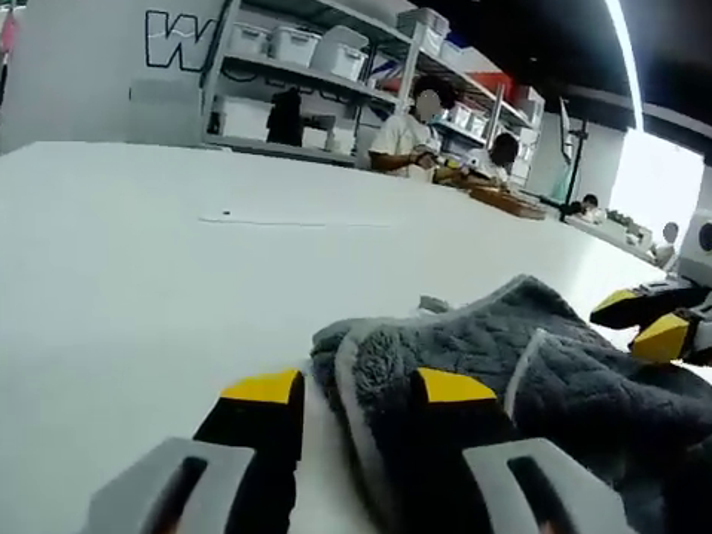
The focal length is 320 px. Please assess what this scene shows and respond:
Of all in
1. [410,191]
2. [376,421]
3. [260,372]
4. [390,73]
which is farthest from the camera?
[390,73]

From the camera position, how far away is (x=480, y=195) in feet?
4.062

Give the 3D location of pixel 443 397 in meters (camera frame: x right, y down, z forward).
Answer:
(0.027, 0.041, 0.089)

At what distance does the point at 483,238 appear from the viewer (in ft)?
1.837

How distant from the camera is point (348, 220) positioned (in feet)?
1.410

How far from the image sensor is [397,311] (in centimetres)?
23.3

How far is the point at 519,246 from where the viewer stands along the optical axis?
0.592 meters

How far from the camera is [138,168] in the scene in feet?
1.363

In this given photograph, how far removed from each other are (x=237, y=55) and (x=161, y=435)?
79.74 inches

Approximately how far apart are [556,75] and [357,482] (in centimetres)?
530.0

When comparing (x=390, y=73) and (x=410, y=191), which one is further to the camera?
(x=390, y=73)

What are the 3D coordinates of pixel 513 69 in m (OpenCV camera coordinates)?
(2.413, -2.911, 3.613)

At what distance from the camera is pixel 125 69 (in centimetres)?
147.1

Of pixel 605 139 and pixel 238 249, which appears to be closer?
pixel 238 249

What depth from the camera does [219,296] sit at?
0.189 metres

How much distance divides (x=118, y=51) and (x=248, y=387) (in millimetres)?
2602

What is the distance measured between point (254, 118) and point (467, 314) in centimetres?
221.0

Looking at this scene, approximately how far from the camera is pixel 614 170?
4004mm

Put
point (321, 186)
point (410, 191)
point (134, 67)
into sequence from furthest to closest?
1. point (134, 67)
2. point (410, 191)
3. point (321, 186)

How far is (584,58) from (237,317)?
467.0cm

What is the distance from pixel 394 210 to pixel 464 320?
0.422 meters

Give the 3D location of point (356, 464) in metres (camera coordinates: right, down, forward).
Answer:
(0.000, 0.079, 0.108)

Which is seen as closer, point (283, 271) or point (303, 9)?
point (283, 271)
